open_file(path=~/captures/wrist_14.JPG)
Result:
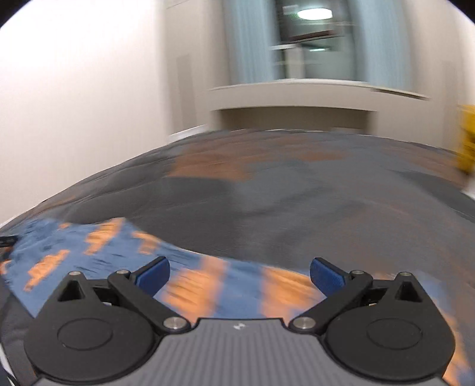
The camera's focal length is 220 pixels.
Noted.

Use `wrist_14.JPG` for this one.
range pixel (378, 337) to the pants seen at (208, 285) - 17.8 centimetres
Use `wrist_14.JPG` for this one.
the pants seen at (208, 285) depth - 20.4 centimetres
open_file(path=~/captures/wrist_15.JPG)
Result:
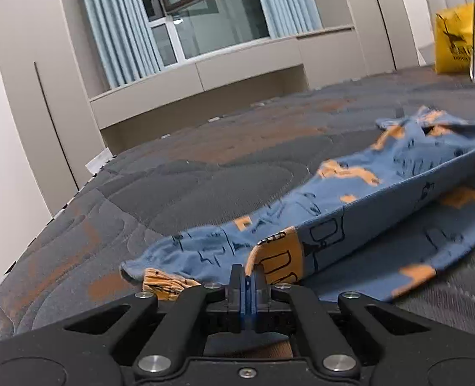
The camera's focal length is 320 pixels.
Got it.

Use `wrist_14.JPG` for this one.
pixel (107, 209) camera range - 40.5 centimetres
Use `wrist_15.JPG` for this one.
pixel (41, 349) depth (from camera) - 5.4 centimetres
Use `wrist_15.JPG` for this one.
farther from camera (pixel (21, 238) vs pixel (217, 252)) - pixel (21, 238)
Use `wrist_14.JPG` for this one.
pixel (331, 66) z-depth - 184.4 centimetres
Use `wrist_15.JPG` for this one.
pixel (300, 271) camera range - 16.8 centimetres
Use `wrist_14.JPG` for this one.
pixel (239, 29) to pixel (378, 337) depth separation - 166.1 centimetres
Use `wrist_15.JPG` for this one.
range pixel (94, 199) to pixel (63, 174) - 138.0 centimetres
